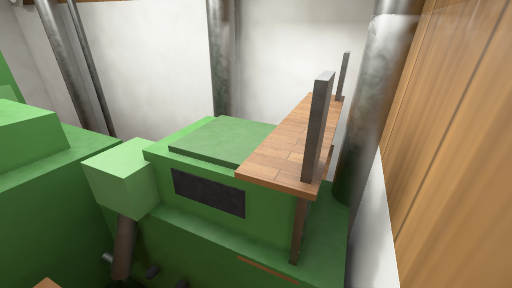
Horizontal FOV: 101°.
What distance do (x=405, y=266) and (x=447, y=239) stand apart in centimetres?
18.4

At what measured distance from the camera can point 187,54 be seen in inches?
108.09

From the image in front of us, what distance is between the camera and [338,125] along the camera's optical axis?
2339 mm

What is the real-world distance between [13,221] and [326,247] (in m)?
1.705

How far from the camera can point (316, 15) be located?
2001 mm

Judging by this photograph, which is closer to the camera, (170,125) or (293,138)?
(293,138)

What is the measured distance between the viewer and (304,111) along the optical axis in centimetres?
151.5

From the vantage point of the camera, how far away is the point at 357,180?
1255mm

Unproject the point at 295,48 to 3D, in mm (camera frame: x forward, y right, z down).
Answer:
(2193, 404, -978)

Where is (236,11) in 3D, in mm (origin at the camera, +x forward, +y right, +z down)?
(2279, -207, -1410)

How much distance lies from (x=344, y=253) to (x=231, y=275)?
2.006ft

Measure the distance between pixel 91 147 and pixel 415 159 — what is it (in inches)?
74.69

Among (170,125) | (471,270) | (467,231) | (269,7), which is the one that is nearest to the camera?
(471,270)

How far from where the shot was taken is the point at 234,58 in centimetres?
232.7

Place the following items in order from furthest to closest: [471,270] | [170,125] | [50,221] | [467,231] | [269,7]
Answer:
[170,125], [269,7], [50,221], [467,231], [471,270]

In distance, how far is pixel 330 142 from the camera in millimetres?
1088

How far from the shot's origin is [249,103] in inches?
105.27

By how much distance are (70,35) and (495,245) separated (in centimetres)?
501.0

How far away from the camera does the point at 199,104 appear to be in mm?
3003

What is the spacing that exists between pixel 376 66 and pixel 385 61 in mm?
40

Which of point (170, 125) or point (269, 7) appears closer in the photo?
point (269, 7)

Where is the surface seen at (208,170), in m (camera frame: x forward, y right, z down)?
(1.047, -0.232, 0.130)

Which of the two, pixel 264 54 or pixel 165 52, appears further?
pixel 165 52
